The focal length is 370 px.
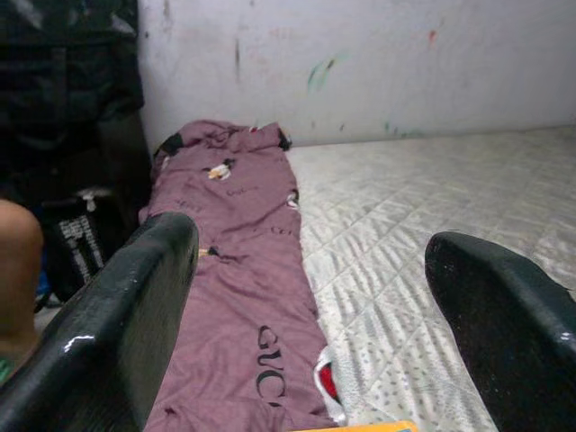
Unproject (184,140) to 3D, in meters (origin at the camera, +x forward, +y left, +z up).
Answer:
(1.332, 0.387, 0.268)

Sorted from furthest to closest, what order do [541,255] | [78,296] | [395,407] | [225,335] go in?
1. [541,255]
2. [225,335]
3. [395,407]
4. [78,296]

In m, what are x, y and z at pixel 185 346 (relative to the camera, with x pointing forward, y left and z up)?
(0.582, 0.168, -0.210)

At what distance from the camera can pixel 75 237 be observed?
1166mm

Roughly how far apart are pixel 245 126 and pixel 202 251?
2.417 feet

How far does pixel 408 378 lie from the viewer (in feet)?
1.738

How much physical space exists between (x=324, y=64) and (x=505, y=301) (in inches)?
55.41

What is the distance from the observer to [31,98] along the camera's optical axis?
0.922 m

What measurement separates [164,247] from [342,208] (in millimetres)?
928

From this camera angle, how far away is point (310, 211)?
3.227ft

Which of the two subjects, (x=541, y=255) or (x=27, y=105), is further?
(x=27, y=105)

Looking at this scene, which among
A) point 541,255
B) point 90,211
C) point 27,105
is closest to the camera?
point 541,255

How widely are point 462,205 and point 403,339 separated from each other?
52.4 cm

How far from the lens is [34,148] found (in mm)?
982

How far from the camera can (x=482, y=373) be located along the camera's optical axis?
0.251ft

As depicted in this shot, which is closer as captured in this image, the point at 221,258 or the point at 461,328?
the point at 461,328

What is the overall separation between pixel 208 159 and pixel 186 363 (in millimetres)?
804

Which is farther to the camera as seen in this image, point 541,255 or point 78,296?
point 541,255

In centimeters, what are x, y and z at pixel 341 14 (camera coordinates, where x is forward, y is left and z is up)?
(128.2, -17.7, 70.1)

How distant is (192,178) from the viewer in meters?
1.120

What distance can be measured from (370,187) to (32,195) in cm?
100.6

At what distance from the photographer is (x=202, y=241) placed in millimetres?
839

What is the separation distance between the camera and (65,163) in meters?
1.050
